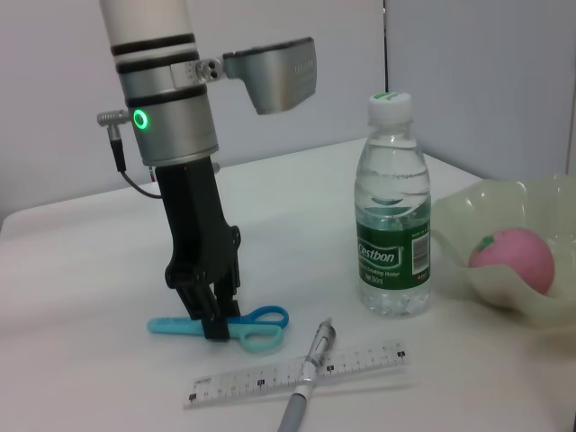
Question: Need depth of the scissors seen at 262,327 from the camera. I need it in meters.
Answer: Approx. 0.449m.

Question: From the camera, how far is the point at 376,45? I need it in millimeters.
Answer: Approx. 890mm.

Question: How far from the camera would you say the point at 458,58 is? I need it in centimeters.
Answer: Approx. 72.1cm.

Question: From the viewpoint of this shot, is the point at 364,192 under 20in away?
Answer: Yes.

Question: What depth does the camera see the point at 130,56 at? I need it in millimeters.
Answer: Approx. 344mm.

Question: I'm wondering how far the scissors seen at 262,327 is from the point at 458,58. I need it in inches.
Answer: Approx. 18.6in.

